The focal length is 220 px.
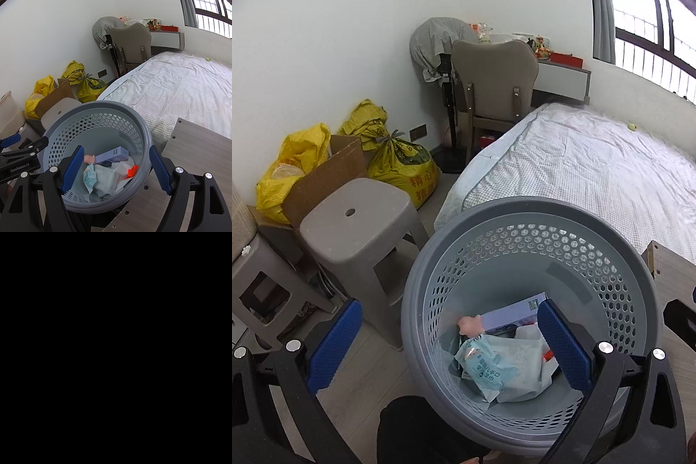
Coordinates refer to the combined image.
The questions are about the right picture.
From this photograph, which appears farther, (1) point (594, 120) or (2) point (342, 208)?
(1) point (594, 120)

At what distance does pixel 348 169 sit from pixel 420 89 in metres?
0.885

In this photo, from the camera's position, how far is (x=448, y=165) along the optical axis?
4.907 ft

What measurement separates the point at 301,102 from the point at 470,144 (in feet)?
3.330

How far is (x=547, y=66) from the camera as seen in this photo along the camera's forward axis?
3.028ft

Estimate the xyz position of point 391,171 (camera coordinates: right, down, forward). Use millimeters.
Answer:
(-379, -326, 1086)

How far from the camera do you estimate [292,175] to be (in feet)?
1.746

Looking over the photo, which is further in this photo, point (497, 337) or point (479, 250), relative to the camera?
point (497, 337)

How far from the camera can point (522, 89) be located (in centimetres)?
91.5

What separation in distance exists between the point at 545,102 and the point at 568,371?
1.473 meters

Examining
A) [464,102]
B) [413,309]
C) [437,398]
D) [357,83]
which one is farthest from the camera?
[464,102]

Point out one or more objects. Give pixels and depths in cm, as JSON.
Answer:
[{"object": "grey stool", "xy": [357, 218], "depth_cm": 51.4}, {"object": "pale blue wrapper", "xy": [486, 368], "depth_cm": 26.3}, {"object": "cardboard box", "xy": [332, 175], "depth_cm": 65.4}, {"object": "grey basket", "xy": [522, 222], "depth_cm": 27.0}]

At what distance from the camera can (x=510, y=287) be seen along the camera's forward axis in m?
0.346

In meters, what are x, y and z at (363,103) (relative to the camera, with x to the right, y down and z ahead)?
(-0.494, -0.662, 0.886)

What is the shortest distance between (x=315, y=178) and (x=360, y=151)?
22.5cm

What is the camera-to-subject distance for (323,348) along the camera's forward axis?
6.3cm

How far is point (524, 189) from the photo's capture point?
0.466 m

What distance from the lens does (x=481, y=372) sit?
0.262m
